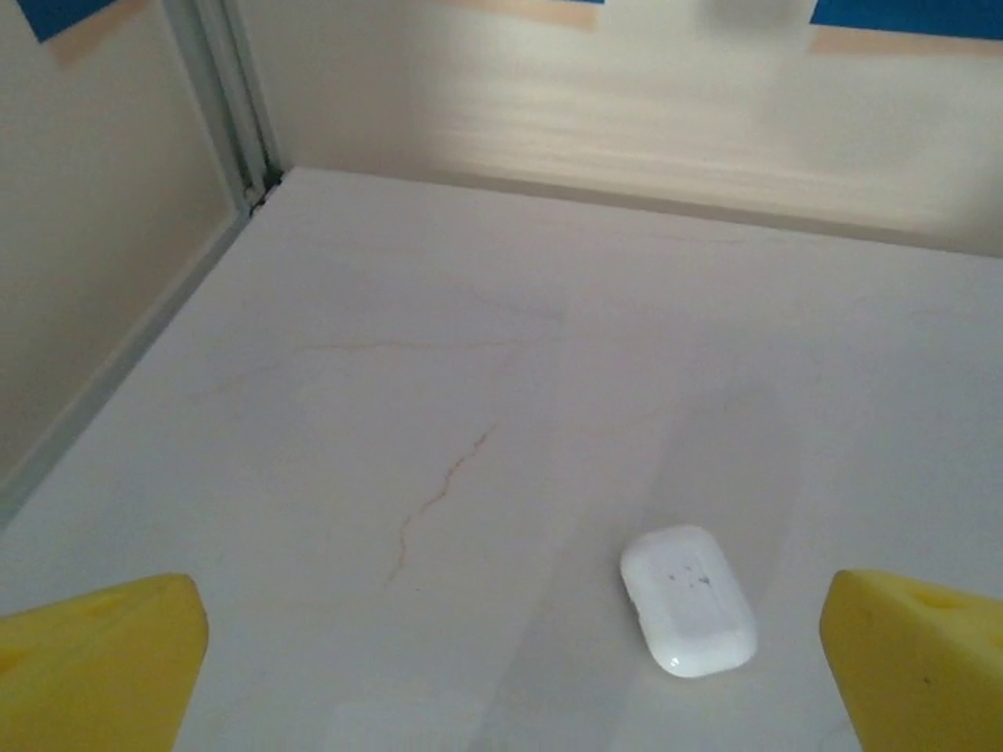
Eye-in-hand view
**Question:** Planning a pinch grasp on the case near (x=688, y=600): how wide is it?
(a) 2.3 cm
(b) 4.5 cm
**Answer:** b

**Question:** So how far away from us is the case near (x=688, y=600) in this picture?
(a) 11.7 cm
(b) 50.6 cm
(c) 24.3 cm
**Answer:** c

